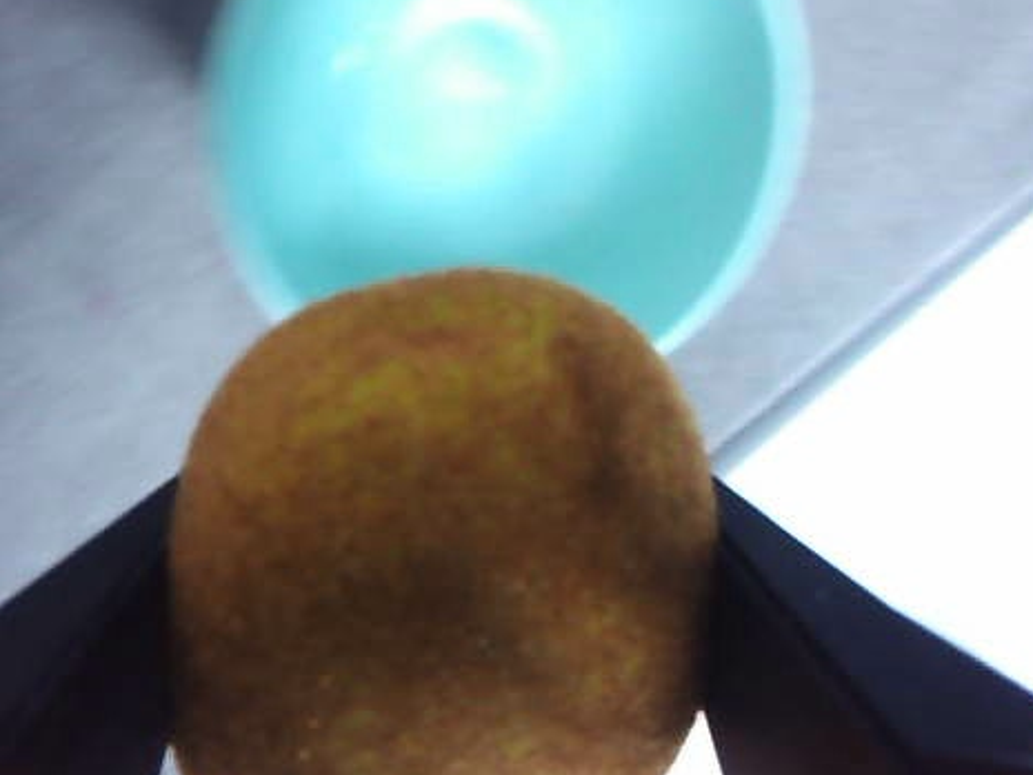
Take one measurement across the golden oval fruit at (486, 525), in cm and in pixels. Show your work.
Physical size ≈ 5.0 cm
Opposite edges: (172, 525), (716, 525)
Apparent size = 716 - 172 = 544 px
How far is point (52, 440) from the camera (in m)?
0.262
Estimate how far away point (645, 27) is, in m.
0.236
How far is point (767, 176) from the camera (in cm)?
22.0
